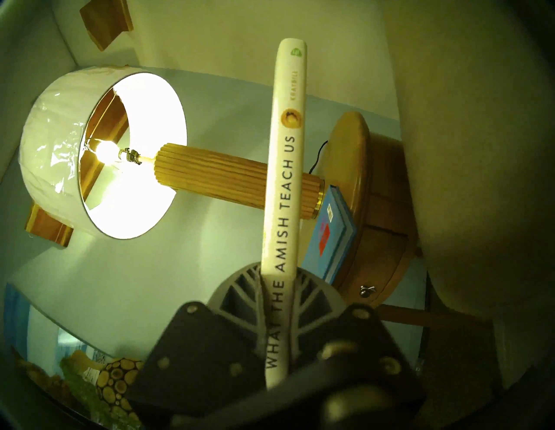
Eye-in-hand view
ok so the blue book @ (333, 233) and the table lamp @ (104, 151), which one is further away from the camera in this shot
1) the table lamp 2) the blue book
1
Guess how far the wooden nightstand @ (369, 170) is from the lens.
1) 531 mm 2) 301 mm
2
